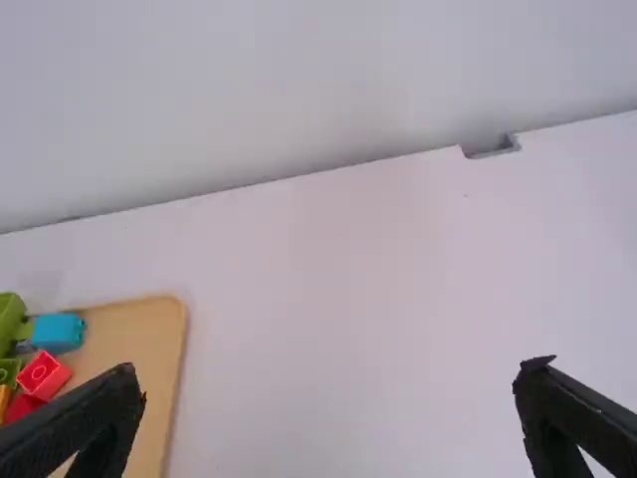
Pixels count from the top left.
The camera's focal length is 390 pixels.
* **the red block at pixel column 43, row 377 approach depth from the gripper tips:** 19.3 cm.
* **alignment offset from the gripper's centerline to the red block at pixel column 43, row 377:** Left 26.2 cm / down 19.5 cm.
